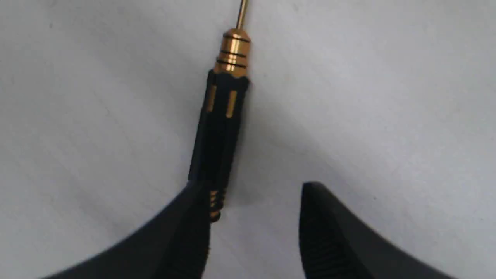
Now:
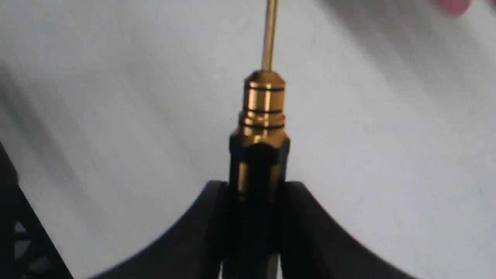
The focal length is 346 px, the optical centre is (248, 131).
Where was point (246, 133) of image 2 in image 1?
moved
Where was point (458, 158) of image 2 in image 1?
[473, 34]
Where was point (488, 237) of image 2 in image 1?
out of view
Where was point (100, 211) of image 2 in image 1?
out of view
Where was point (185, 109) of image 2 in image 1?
out of view
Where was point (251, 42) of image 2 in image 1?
out of view
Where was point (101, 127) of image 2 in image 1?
out of view
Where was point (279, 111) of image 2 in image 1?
moved
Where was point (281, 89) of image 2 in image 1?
moved
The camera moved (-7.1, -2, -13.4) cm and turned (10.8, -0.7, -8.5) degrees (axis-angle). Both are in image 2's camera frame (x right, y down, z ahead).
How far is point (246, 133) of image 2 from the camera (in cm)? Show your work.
Same point in image 1: it moved, so can't triangulate
Estimated depth ≈ 10.0 cm
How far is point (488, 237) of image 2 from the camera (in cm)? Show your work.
Same point in image 1: out of view, so can't triangulate
Estimated depth ≈ 27.8 cm
